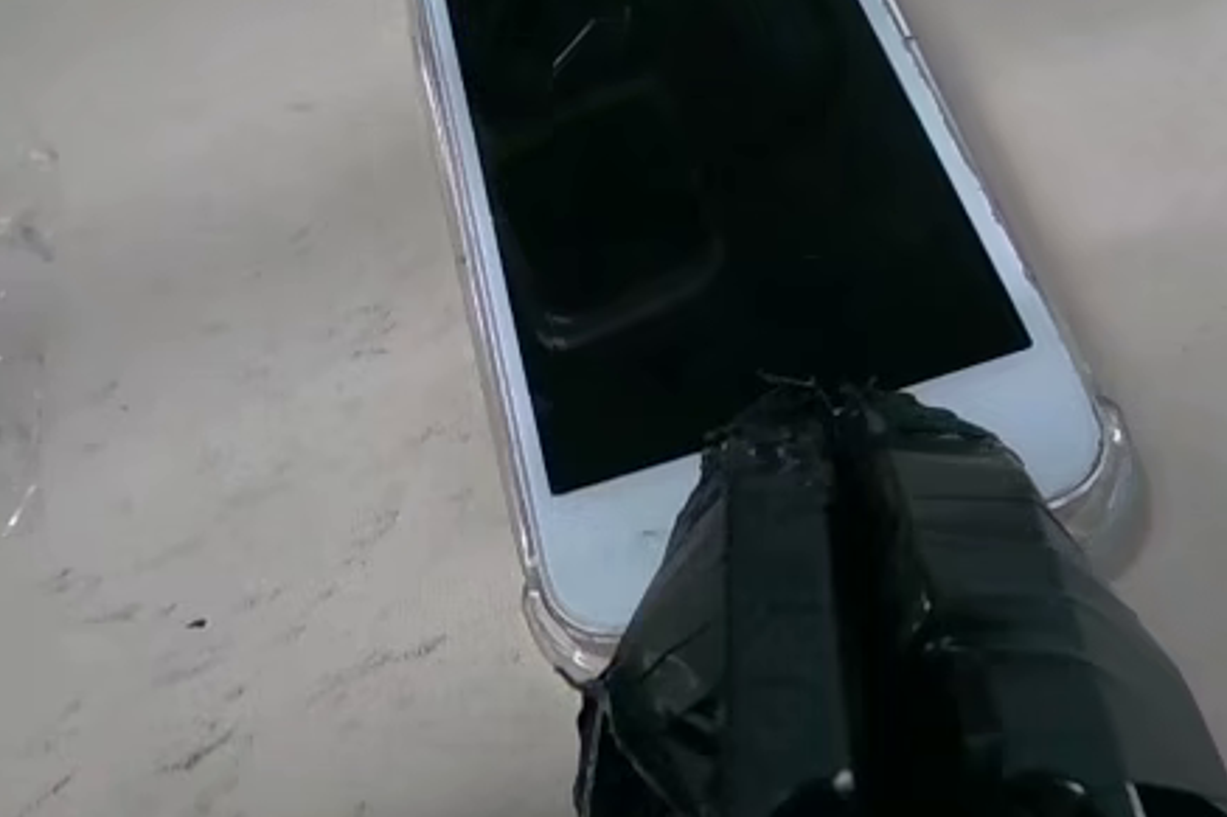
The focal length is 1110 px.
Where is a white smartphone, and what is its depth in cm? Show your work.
Location: (717, 195)
Edge pixels: (461, 264), (967, 160)
Size in the image = sqrt((967 - 461)**2 + (264 - 160)**2) = 517 px
True size ~ 6.0 cm
Depth = focal length * true size / size in the image = 1110 * 6.0 / 517 = 12.9 cm
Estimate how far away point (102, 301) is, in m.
0.14
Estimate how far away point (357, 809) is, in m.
0.11
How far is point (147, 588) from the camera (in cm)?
12.3
